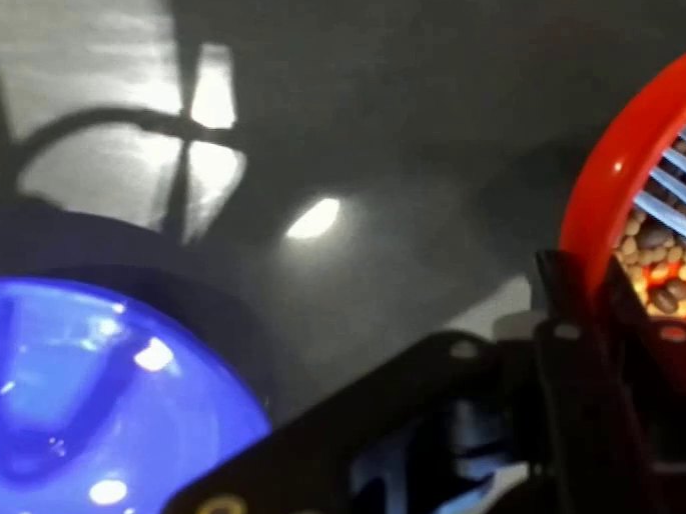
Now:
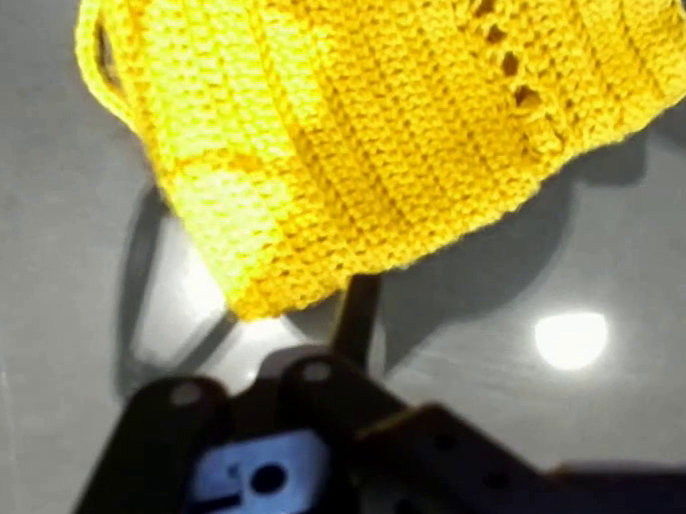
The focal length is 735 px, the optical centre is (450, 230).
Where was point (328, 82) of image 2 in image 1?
out of view
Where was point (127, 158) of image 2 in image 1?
out of view
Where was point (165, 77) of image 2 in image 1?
out of view
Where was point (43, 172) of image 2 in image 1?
out of view
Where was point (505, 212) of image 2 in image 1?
out of view
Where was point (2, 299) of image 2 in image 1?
out of view
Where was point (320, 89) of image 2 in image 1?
out of view
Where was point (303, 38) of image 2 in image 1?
out of view
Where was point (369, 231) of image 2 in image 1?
out of view
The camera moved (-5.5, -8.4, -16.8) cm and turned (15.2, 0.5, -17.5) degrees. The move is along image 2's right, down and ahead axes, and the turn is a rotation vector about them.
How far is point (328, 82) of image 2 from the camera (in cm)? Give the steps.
Match in image 1: out of view, so can't triangulate
Depth by eye ≈ 34.4 cm
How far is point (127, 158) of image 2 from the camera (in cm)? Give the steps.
Match in image 1: out of view, so can't triangulate
Depth by eye ≈ 35.4 cm
